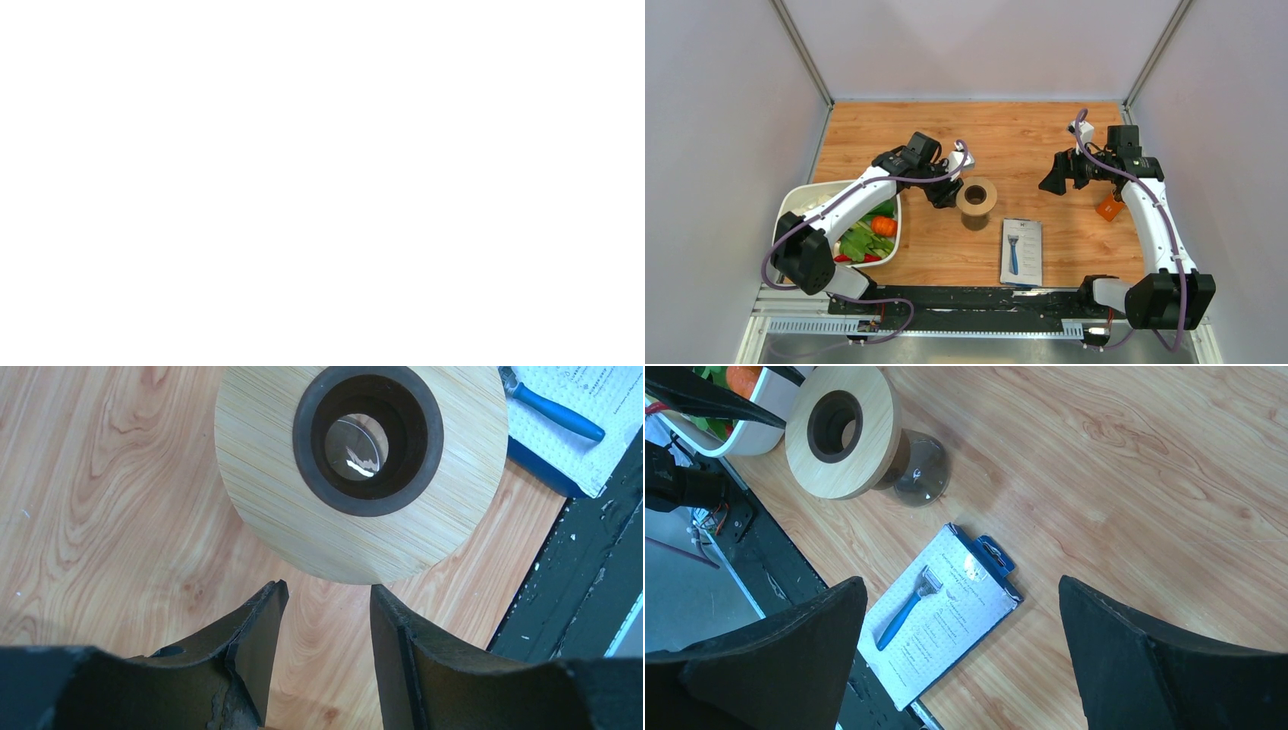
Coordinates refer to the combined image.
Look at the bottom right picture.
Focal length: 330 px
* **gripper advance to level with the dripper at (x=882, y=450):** 135 mm
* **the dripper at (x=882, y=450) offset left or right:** Left 57 mm
